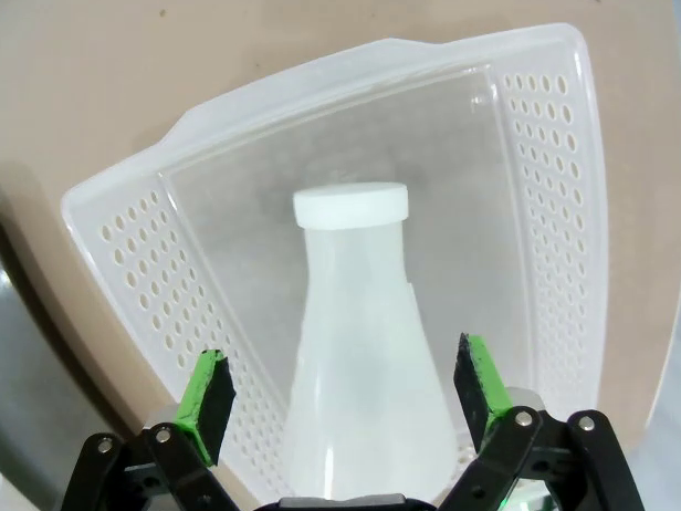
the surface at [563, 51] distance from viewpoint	120 millimeters
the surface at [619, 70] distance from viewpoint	181 millimeters
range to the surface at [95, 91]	183 millimeters
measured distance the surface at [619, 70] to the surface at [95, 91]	307 millimeters
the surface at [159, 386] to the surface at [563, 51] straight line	320 millimeters
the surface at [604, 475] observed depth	65 millimeters
